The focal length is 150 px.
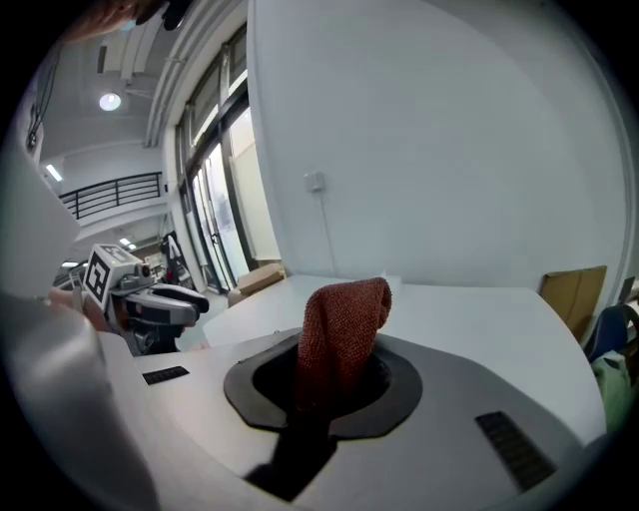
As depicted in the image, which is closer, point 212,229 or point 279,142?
point 279,142

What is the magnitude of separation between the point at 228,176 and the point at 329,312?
2130mm

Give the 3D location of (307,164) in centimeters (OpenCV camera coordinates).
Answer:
(-9.1, -46.4, 70.9)

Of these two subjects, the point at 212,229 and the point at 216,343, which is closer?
the point at 216,343

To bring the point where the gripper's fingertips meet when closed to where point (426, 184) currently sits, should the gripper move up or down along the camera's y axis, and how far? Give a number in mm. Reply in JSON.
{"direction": "up", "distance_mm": 320}

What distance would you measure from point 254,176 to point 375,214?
1.401m

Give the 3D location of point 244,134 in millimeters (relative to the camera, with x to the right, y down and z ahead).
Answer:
(-903, -1345, 1310)

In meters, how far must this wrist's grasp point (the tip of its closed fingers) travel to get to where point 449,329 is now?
0.390

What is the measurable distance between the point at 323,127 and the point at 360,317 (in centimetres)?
83.4

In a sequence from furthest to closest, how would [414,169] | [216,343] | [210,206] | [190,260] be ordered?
[190,260] → [210,206] → [414,169] → [216,343]

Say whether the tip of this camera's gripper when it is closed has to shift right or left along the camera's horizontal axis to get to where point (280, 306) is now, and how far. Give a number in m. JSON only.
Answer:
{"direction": "left", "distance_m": 0.182}

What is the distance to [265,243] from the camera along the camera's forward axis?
5.284ft

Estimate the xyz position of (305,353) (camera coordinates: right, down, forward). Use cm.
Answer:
(-0.9, 4.8, 6.5)

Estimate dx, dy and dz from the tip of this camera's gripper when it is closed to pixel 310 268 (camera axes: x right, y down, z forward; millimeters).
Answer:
(-81, 39, 801)

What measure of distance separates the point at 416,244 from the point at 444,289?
21.3 centimetres

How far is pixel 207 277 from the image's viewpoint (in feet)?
10.633

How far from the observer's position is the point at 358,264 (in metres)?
0.736

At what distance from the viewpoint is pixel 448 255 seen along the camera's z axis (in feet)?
1.670

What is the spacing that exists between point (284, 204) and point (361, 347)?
89.7 centimetres

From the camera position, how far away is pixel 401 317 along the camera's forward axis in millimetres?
389

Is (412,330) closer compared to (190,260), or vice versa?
(412,330)

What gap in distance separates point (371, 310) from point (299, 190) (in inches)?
32.21

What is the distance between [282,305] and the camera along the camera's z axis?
613 millimetres

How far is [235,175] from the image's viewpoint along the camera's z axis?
1.570m

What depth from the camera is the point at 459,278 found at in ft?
1.654

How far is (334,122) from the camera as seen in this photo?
569 mm

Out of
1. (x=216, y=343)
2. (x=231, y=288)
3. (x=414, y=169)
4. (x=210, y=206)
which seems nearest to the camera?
(x=216, y=343)
